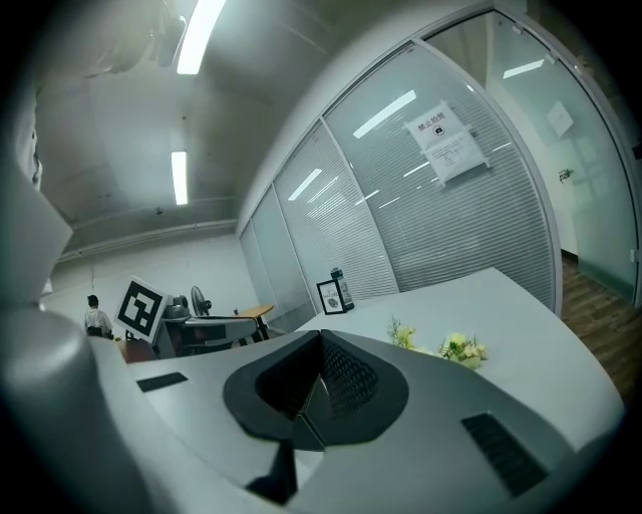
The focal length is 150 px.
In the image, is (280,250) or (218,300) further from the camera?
(218,300)

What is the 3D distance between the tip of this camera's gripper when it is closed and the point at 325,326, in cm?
68.8

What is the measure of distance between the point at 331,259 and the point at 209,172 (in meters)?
3.275

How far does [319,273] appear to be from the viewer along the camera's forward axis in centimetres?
165.6

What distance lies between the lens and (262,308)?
6.492ft

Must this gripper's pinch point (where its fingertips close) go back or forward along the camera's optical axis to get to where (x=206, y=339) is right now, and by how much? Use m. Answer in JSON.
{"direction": "forward", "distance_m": 0.053}

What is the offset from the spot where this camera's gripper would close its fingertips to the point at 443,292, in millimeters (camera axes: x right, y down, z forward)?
(535, 107, 436)

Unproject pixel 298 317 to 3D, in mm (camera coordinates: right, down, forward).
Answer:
(-354, 942, 2188)

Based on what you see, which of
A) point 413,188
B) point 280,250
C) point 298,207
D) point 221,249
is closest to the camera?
point 413,188

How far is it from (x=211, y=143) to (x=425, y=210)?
3.399 metres

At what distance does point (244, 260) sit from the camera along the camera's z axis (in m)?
3.535

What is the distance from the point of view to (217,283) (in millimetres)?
3093

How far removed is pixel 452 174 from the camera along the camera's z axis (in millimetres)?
659

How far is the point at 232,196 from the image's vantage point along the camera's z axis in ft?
10.523

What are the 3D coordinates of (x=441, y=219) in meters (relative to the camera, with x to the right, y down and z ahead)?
(0.735, -0.222, 0.774)

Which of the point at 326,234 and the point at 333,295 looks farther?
the point at 326,234

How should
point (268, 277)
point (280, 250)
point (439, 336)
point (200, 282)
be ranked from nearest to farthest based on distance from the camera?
point (439, 336), point (280, 250), point (268, 277), point (200, 282)

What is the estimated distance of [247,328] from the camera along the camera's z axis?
0.659ft

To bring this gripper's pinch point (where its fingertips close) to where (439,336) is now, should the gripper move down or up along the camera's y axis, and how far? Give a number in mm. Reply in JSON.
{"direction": "down", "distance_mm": 169}

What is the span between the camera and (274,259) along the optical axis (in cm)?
236.1

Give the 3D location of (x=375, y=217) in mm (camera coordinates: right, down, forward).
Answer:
(407, -289, 1089)

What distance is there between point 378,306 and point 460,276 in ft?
1.940

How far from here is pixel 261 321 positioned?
6.661 ft

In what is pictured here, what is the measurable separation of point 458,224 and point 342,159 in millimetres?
1008

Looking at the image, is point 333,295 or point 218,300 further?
point 218,300

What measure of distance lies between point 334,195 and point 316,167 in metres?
0.383

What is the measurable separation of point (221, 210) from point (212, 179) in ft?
2.882
